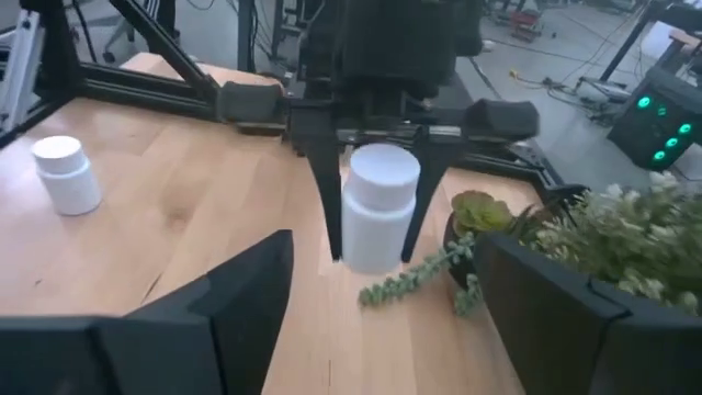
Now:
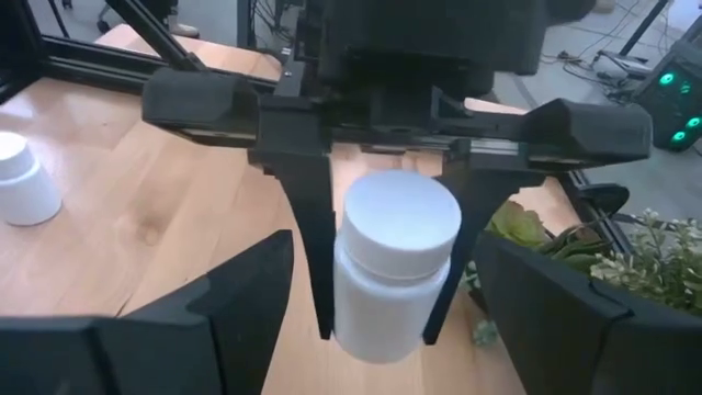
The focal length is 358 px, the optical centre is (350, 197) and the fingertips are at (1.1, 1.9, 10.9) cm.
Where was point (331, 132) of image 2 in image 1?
[336, 123]
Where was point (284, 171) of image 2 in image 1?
[308, 149]
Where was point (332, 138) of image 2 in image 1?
[337, 128]
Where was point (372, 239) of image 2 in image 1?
[367, 180]
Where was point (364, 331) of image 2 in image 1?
[362, 249]
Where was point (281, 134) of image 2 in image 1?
[304, 120]
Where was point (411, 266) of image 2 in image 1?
[391, 193]
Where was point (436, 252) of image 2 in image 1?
[405, 188]
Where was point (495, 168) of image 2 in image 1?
[445, 142]
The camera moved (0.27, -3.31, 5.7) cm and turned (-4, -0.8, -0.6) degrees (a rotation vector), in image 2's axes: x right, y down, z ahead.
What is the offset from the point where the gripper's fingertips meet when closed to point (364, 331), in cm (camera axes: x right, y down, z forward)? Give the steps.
In image 1: (362, 249)
Lens distortion: small
Without the rotation = (362, 249) rotated by (4, 0.8, 0.6) degrees = (366, 224)
Parallax in y = 224 - 331 = -107 px
Pixels from centre = 224 - 197 = 27 px
Depth = (focal length * move down - pixels from centre * move ahead) / parallax = (358 * (-3.31) - 27 * 5.7) / (-107) = (-1184.98 - 153.9) / (-107) = -1338.88 / (-107) = 12.5 cm
Right of the camera = (x - centre x) * depth / focal length = (364 - 350) * 12.5 / 358 = 0.5 cm
Down from the camera = (y - centre y) * depth / focal length = (331 - 197) * 12.5 / 358 = 4.7 cm
From the fingertips = (right, down, depth) - fingertips = (0.5, 4.7, 12.5) - (1.1, 1.9, 10.9) = (-0.6, 2.8, 1.6) cm
Is that point where the fingertips would close? no
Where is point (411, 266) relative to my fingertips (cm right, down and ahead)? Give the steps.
In image 1: (391, 193)
Lens distortion: small
Without the rotation = (391, 193) rotated by (4, 0.8, 0.6) degrees = (396, 168)
Parallax in y = 168 - 266 = -98 px
Pixels from centre = 168 - 197 = -29 px
Depth = (focal length * move down - pixels from centre * move ahead) / parallax = (358 * (-3.31) - (-29) * 5.7) / (-98) = (-1184.98 - (-165.3)) / (-98) = -1019.68 / (-98) = 10.4 cm
Right of the camera = (x - centre x) * depth / focal length = (411 - 350) * 10.4 / 358 = 1.8 cm
Down from the camera = (y - centre y) * depth / focal length = (266 - 197) * 10.4 / 358 = 2.0 cm
From the fingertips = (right, down, depth) - fingertips = (1.8, 2.0, 10.4) - (1.1, 1.9, 10.9) = (0.7, 0.1, -0.5) cm
Is that point where the fingertips would close? yes
